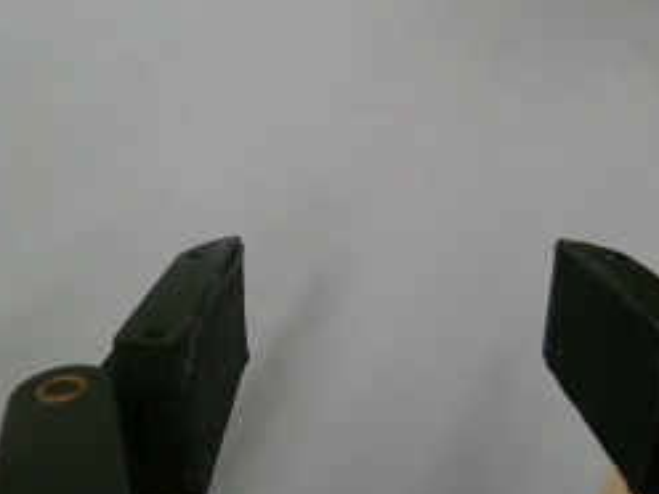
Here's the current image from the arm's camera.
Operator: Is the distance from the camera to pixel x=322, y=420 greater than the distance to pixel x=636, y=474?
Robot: Yes
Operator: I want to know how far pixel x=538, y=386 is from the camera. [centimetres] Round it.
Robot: 17
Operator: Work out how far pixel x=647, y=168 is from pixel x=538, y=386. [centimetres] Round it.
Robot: 10
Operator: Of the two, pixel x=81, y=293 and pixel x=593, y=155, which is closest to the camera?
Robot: pixel x=81, y=293
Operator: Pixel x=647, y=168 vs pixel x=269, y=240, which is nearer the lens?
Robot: pixel x=269, y=240
